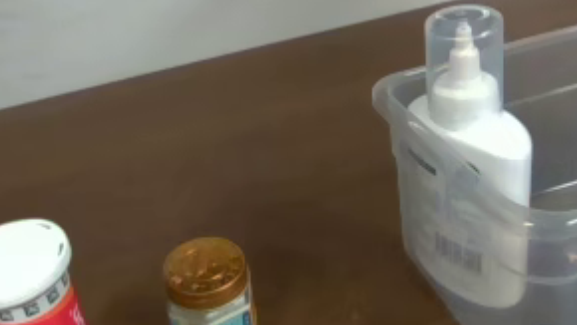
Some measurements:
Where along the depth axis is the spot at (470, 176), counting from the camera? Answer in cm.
25.4 cm.

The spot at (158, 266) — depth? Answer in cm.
37.7 cm.

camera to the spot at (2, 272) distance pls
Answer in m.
0.170 m.

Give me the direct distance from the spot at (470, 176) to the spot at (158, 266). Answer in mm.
198 mm.

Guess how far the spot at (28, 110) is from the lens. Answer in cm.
57.6 cm.

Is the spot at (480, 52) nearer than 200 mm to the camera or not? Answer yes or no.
No.

